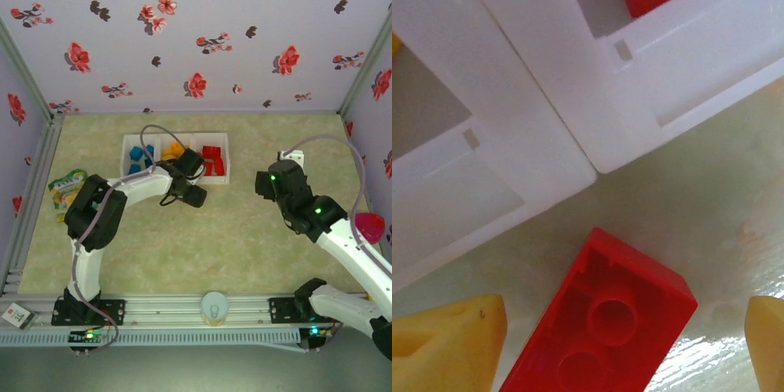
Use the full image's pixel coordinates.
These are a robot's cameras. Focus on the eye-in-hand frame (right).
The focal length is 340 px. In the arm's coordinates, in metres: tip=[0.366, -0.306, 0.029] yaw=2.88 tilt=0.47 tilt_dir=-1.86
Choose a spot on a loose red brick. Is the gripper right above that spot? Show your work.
Loose red brick: pixel (605, 324)
Going straight down, the gripper lands at: (624, 290)
Gap right in the picture ≈ -0.005 m
Gap up in the picture ≈ -0.007 m
Picture right, in the arm's axes = (cos(yaw), sin(yaw)) = (cos(2.88), sin(2.88)) = (-0.966, 0.259)
Picture up, in the arm's axes = (-sin(yaw), cos(yaw)) = (-0.259, -0.966)
Move = gap right × picture right + gap up × picture up = -0.005 × (-0.966, 0.259) + (-0.007) × (-0.259, -0.966) = (0.007, 0.005) m
Target = tip + move = (0.366, -0.306) + (0.007, 0.005) = (0.373, -0.301) m
Distance to move = √(0.007² + 0.005²) = 0.009 m
Lined up (within 0.02 m)? 0.009 < 0.02, so yes
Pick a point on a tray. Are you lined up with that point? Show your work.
Tray: pixel (544, 143)
Going straight down, the gripper lands at: (624, 290)
Gap right in the picture ≈ -0.015 m
Gap up in the picture ≈ 0.037 m
Picture right, in the arm's axes = (cos(yaw), sin(yaw)) = (cos(2.88), sin(2.88)) = (-0.966, 0.259)
Picture up, in the arm's axes = (-sin(yaw), cos(yaw)) = (-0.259, -0.966)
Move = gap right × picture right + gap up × picture up = -0.015 × (-0.966, 0.259) + 0.037 × (-0.259, -0.966) = (0.005, -0.040) m
Target = tip + move = (0.366, -0.306) + (0.005, -0.040) = (0.371, -0.346) m
Distance to move = √(0.005² + (-0.040)²) = 0.040 m
Lined up (within 0.02 m)? 0.040 ≥ 0.02, so no
